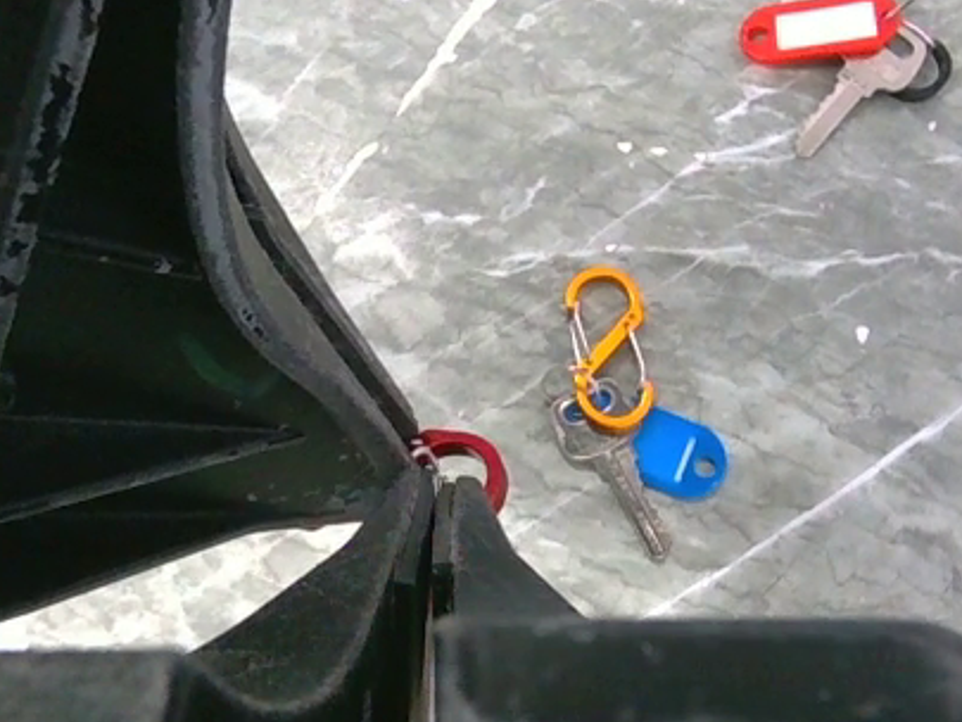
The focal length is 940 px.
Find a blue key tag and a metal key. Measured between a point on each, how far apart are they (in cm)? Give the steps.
Blue key tag: at (682, 457), depth ≈ 26.9 cm
Metal key: at (889, 67), depth ≈ 29.4 cm
Difference in the image plane ≈ 14.1 cm
Depth difference = 29.4 - 26.9 = 2.5 cm
Total distance = sqrt(difference in the image plane^2 + depth difference^2) = sqrt(14.1^2 + 2.5^2) = 14.3 cm
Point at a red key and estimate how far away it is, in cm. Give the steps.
Position in the image: (846, 24)
Opposite edges: (739, 37), (902, 19)
Span in pixels = sqrt((902 - 739)^2 + (37 - 19)^2) = 164 px
Real span ≈ 4.9 cm
Distance from the camera = focal length * real span / span in pixels = 940 * 4.9 / 164 = 28.1 cm
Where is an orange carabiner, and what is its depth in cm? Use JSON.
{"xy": [625, 333], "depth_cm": 27.7}
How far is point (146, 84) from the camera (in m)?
0.071
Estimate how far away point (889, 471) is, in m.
0.266
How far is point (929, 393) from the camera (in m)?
0.272
